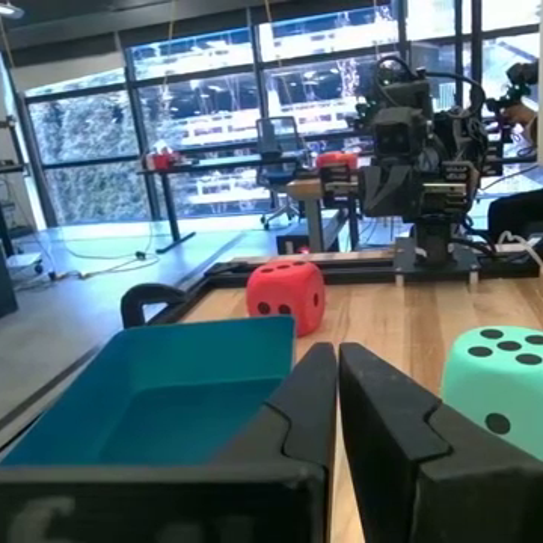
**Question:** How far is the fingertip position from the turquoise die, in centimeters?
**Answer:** 26.2 cm

